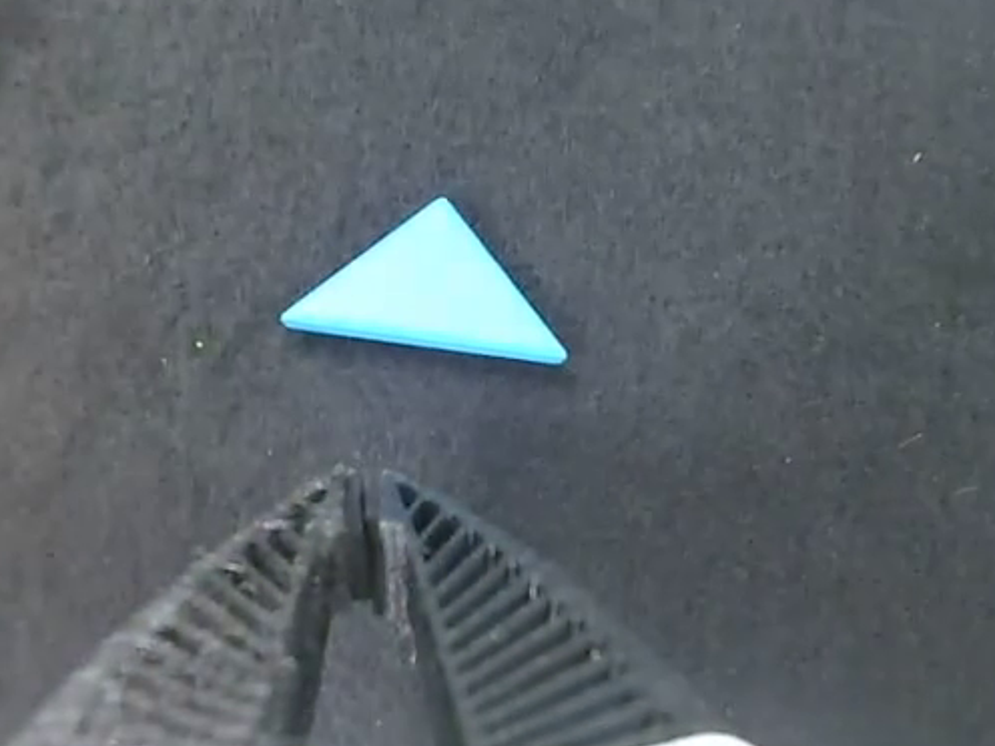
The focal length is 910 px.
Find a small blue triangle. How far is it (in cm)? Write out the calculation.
Pixel: (426, 291)
Endpoints: (422, 347), (442, 200)
Size in the image = sqrt((442 - 422)^2 + (347 - 200)^2) = 148 px
Actual size ≈ 2.5 cm
Depth = focal length * actual size / size in the image = 910 * 2.5 / 148 = 15.4 cm
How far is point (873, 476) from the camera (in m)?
0.161
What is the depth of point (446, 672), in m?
0.092
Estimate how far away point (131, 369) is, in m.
0.155
